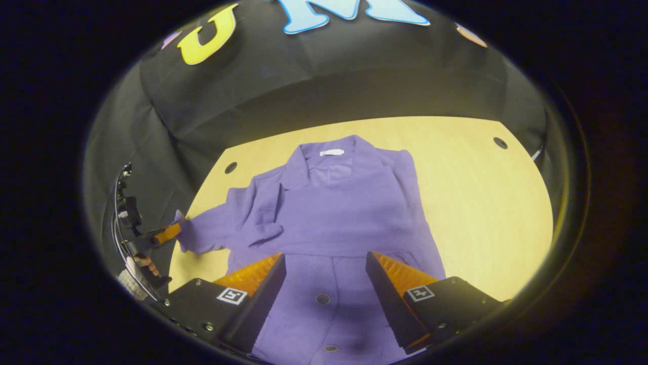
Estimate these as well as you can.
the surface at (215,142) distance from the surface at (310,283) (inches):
30.0
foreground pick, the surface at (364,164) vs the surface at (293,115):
surface at (364,164)
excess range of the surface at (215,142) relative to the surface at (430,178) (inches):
13.8
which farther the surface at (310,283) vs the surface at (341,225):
surface at (341,225)
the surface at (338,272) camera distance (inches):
7.8
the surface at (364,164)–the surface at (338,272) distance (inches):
8.9
